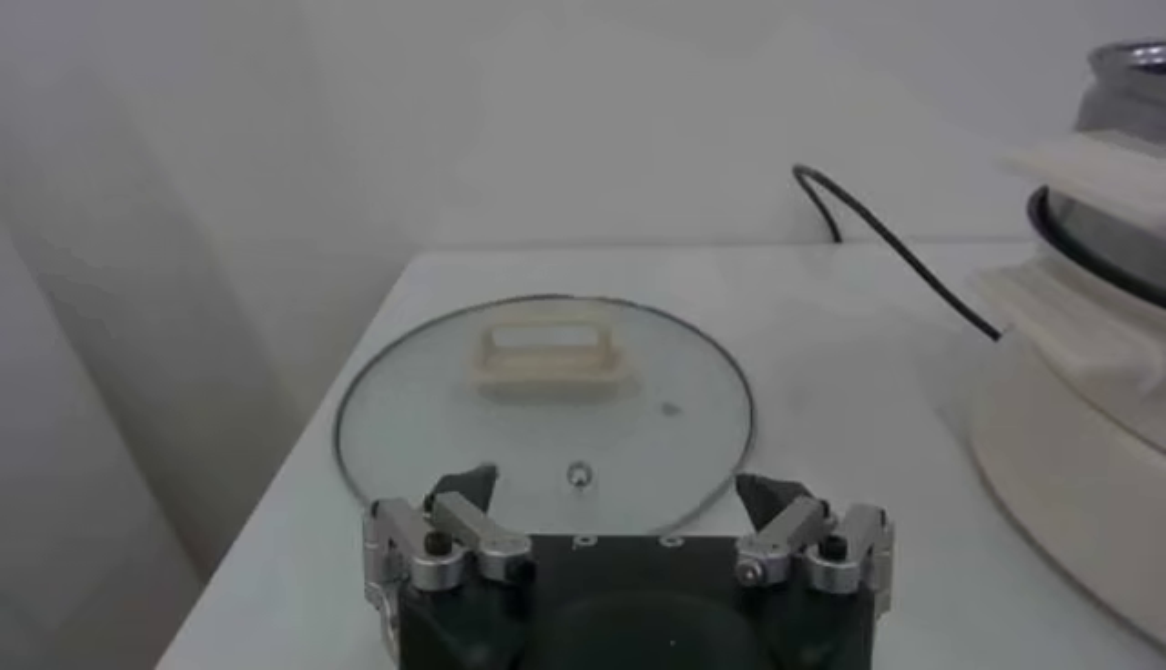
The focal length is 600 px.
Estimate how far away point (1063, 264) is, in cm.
27.0
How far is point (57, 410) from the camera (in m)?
0.545
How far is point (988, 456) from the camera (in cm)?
34.4
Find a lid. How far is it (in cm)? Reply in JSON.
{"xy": [580, 392], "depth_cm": 42.0}
